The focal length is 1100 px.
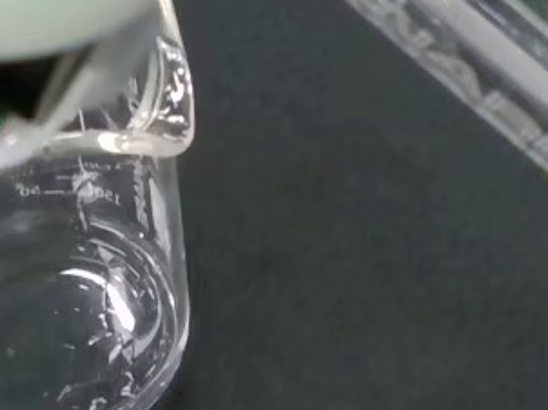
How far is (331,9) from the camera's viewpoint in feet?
1.02

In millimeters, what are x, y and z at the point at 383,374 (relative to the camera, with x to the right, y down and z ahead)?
(24, 37, 240)

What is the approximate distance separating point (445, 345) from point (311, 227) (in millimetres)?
43

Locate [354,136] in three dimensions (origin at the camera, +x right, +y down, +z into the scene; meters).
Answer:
(0.020, -0.017, 0.282)

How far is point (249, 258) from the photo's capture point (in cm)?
25.9

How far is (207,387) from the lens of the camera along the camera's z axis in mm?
238

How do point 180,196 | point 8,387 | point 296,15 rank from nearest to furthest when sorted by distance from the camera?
1. point 8,387
2. point 180,196
3. point 296,15

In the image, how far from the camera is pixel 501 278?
0.838 ft

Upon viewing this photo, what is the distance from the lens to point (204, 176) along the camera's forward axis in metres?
0.27

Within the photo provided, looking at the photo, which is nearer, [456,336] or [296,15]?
[456,336]

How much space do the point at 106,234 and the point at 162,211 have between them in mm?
14

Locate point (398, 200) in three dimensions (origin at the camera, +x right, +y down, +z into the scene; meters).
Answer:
(0.030, -0.001, 0.270)

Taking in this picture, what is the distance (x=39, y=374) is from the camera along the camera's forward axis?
0.781 ft

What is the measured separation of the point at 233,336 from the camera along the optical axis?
9.68 inches

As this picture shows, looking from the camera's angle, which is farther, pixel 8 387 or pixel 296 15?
pixel 296 15

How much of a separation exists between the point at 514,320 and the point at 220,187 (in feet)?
0.25

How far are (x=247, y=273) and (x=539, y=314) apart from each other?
6.6cm

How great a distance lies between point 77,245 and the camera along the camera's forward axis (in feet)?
0.83

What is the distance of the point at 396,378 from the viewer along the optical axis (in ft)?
0.79

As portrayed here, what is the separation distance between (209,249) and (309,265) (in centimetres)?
2.4

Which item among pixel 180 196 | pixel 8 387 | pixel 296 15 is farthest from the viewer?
pixel 296 15

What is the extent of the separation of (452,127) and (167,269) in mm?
84
